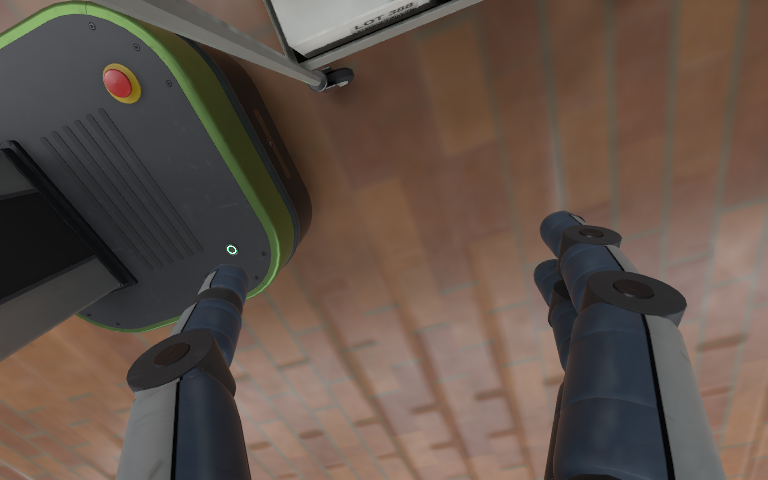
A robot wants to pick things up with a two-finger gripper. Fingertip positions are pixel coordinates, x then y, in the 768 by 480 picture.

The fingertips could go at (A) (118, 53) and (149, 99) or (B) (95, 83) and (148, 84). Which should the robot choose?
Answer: B

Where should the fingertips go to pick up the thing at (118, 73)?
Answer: [[115, 59], [127, 106]]

